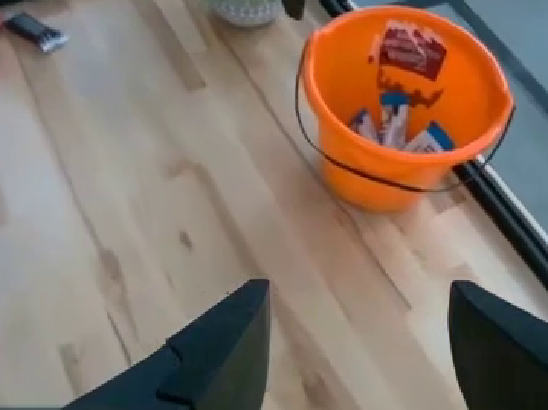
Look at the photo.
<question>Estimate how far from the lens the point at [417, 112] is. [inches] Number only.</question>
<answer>19.1</answer>
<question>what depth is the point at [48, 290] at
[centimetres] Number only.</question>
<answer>43.3</answer>
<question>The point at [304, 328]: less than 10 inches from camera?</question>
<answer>No.</answer>
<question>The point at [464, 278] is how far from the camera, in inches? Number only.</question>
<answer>17.6</answer>
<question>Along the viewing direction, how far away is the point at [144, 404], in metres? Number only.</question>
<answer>0.059</answer>
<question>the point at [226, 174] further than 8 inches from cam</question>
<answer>Yes.</answer>
